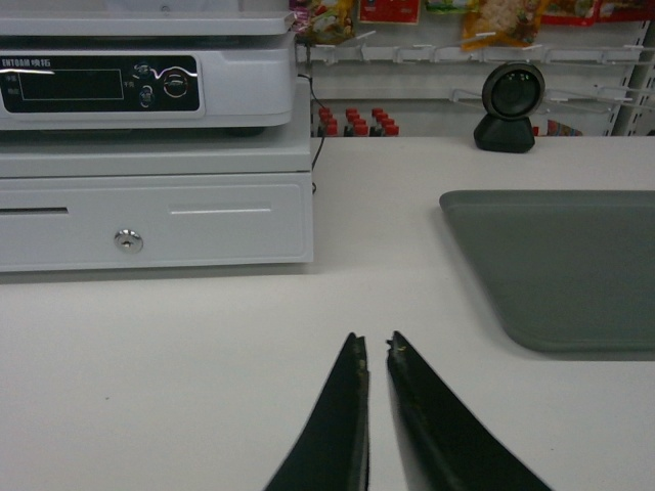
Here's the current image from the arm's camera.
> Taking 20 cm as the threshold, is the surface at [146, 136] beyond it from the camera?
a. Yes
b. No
a. Yes
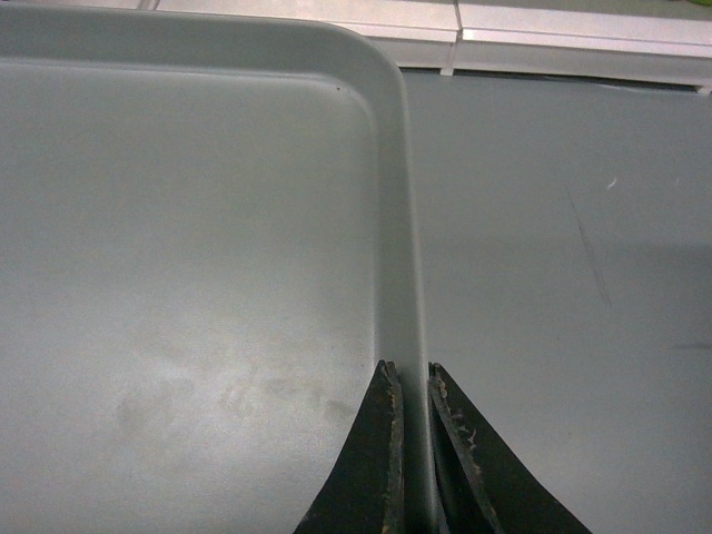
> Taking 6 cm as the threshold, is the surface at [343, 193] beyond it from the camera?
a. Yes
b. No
a. Yes
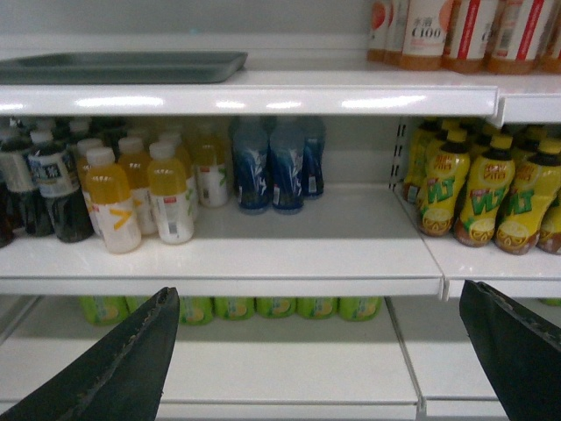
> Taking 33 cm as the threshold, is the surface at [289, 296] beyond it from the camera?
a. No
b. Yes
b. Yes
